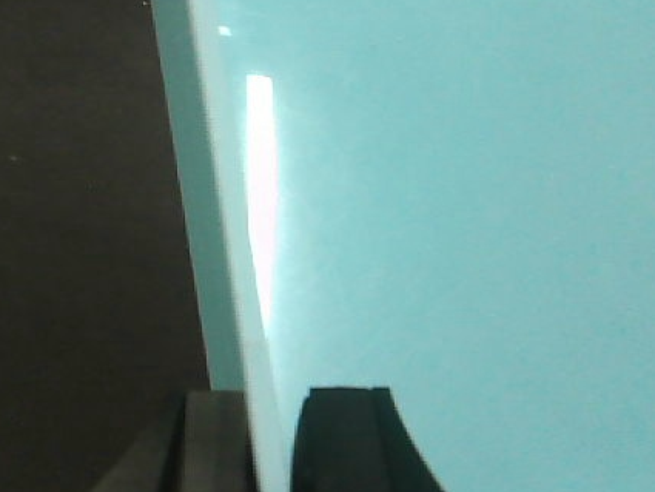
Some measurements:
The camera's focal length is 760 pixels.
d(the blue bin located at x=498, y=192, pixel x=446, y=171)	1.8 cm
farther of pixel x=99, y=104 and the blue bin located at x=498, y=192	pixel x=99, y=104
deeper of pixel x=51, y=299 and pixel x=446, y=171	pixel x=51, y=299
sensor-to-pixel x=401, y=116 distance	22.7 cm
viewer distance to pixel x=390, y=48	23.0 cm
